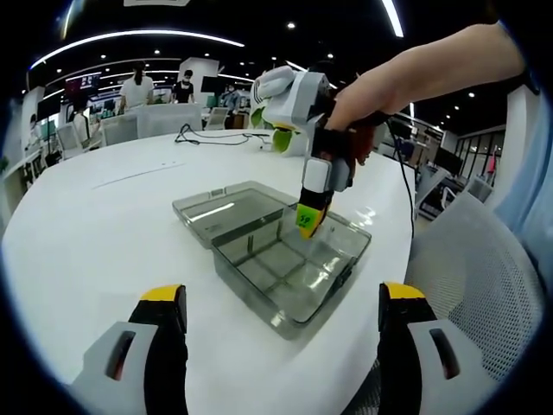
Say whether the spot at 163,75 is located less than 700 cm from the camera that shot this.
yes
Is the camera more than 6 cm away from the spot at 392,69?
yes
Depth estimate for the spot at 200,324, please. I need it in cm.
12.7 cm
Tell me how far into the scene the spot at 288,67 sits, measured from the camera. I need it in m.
0.150 m
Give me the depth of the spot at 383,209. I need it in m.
0.417 m
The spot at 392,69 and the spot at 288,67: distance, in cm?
10.6 cm
